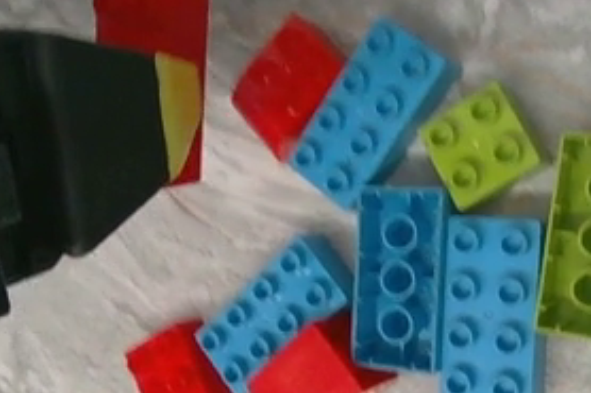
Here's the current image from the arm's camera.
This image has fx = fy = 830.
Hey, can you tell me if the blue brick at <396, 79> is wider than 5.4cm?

no

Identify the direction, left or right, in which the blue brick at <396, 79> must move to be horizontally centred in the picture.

left

